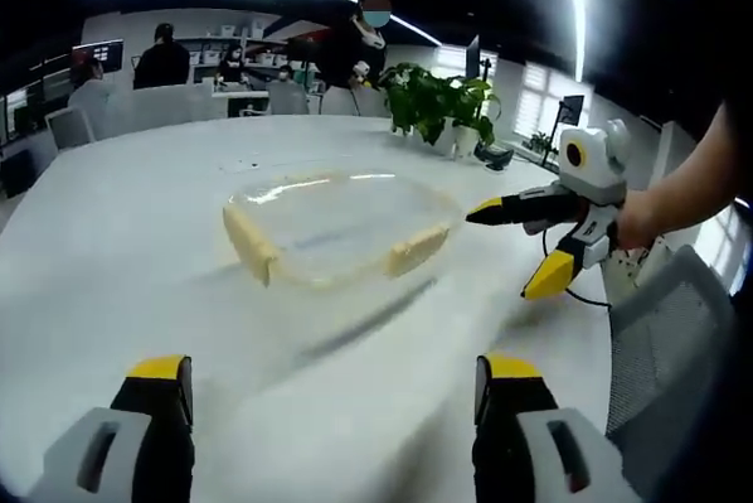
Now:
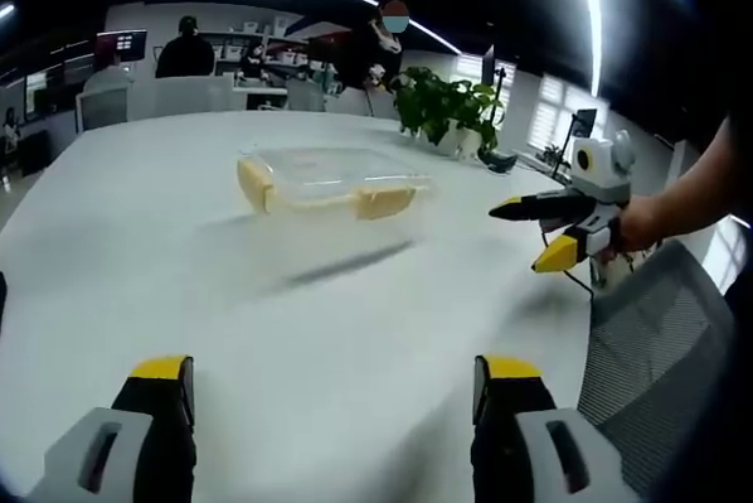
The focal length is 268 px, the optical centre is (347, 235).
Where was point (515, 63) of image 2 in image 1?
[497, 52]
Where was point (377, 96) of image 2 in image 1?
[362, 94]
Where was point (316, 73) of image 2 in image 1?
[297, 73]
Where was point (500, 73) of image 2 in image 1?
[485, 64]
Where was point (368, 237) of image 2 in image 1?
[386, 277]
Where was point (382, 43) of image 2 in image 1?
[365, 39]
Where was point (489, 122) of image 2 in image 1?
[486, 119]
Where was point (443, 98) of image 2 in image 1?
[438, 96]
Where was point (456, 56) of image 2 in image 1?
[436, 47]
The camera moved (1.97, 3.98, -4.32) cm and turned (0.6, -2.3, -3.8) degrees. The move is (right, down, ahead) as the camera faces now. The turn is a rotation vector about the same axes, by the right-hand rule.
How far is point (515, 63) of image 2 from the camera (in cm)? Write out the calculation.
Match in image 1: (497, 52)
Lens distortion: too large to triangulate
Depth ≈ 403.9 cm
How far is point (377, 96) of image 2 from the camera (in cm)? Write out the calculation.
Match in image 1: (362, 94)
Lens distortion: too large to triangulate
Depth ≈ 151.9 cm
